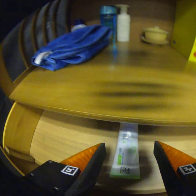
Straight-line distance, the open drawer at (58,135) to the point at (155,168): 23.0 cm.
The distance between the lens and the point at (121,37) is 34.3 cm.
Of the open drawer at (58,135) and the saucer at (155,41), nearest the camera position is the open drawer.
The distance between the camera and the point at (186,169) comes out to 3.8 cm.
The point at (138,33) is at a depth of 34.8 cm.
